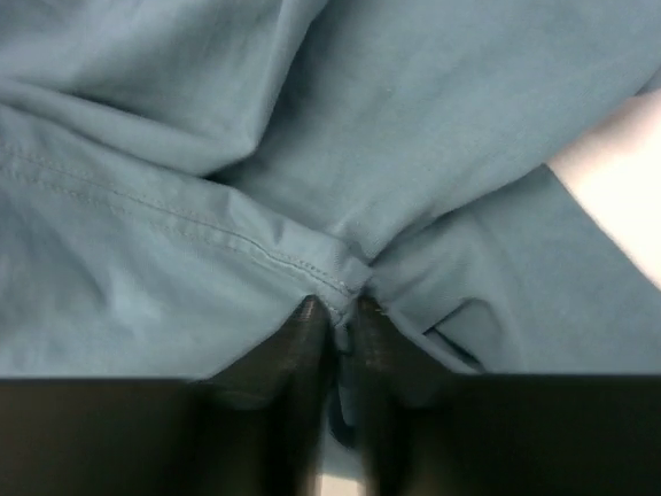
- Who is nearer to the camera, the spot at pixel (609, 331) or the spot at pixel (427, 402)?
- the spot at pixel (427, 402)
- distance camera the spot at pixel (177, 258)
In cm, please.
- 15.3 cm
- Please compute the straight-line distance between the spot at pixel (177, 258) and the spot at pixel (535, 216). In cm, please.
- 11.8 cm
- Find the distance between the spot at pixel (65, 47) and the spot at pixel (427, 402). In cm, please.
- 17.7 cm
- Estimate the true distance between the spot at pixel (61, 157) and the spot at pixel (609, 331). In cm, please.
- 19.1 cm
